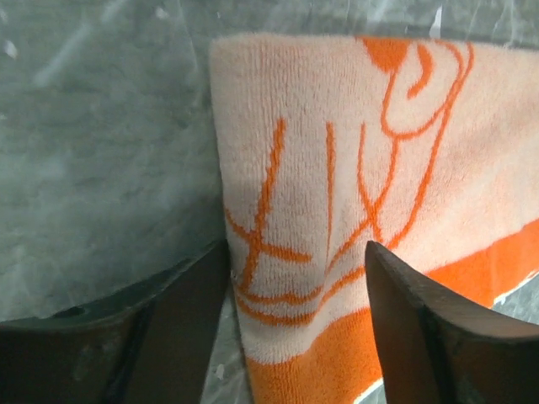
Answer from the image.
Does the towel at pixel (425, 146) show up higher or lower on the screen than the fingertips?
higher
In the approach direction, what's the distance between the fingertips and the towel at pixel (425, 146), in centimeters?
about 6.1 centimeters
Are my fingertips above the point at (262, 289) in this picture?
yes
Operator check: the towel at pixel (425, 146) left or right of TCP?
right
